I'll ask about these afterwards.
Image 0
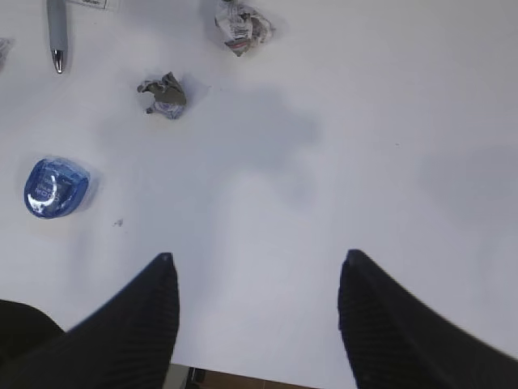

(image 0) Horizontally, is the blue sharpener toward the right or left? left
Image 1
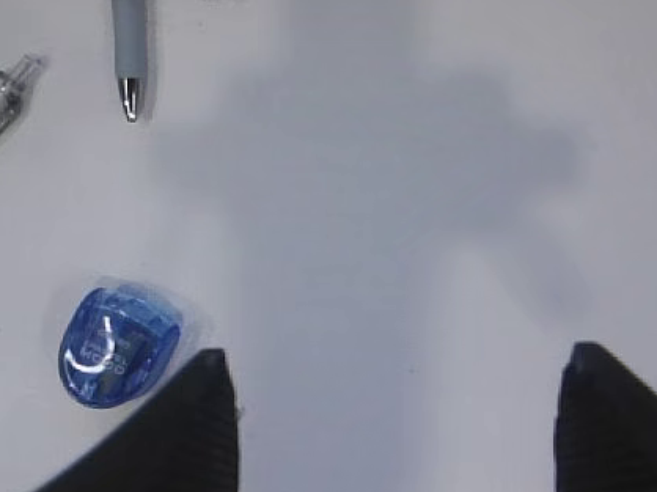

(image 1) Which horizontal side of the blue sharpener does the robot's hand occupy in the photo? right
